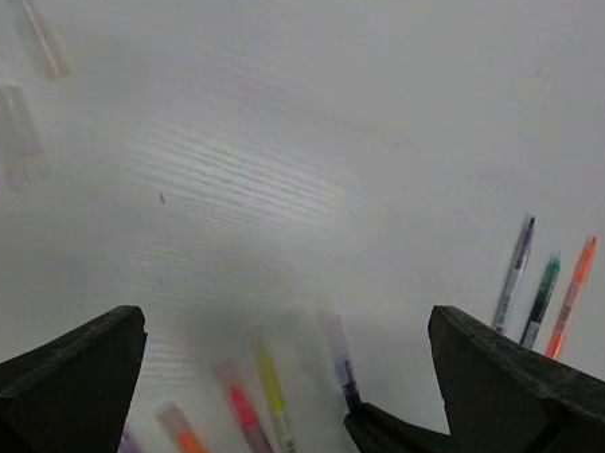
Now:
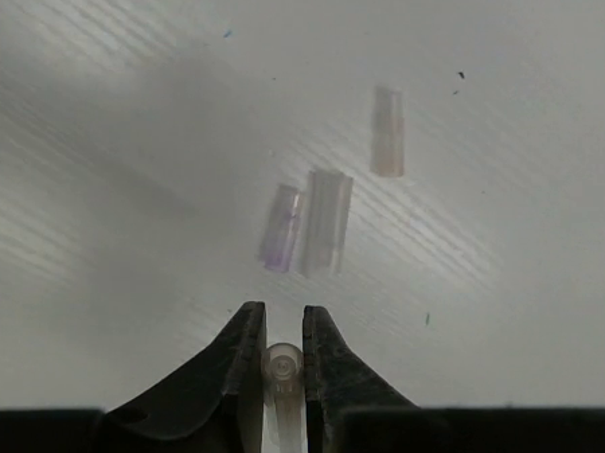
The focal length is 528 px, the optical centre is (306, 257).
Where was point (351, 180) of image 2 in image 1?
[19, 90]
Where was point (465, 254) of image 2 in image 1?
[169, 130]
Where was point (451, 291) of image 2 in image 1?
[170, 167]
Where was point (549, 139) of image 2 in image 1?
[201, 9]
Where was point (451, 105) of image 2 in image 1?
out of view
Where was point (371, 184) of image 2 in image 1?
[46, 89]
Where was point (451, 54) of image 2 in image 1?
out of view
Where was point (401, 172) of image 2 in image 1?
[65, 71]
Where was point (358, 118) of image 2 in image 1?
[3, 31]
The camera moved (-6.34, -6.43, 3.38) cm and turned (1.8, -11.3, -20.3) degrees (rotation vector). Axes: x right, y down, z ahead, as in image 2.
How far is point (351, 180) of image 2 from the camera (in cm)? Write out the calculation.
In image 1: (19, 90)
Lens distortion: small
Without the rotation = (19, 90) rotated by (-1.8, 11.3, 20.3) degrees = (207, 54)
Parallax in x = 207 - 351 = -144 px
Pixels from centre = 207 - 306 = -99 px
Depth = (focal length * move right - pixels from centre * move ahead) / parallax = (528 * (-6.34) - (-99) * 3.38) / (-144) = (-3347.52 - (-334.62)) / (-144) = -3012.9 / (-144) = 20.9 cm
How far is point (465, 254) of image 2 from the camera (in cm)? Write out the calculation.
In image 1: (169, 130)
Lens distortion: small
Without the rotation = (169, 130) rotated by (-1.8, 11.3, 20.3) degrees = (322, 129)
Parallax in x = 322 - 465 = -143 px
Pixels from centre = 322 - 306 = 16 px
Depth = (focal length * move right - pixels from centre * move ahead) / parallax = (528 * (-6.34) - 16 * 3.38) / (-143) = (-3347.52 - 54.08) / (-143) = -3401.6 / (-143) = 23.8 cm
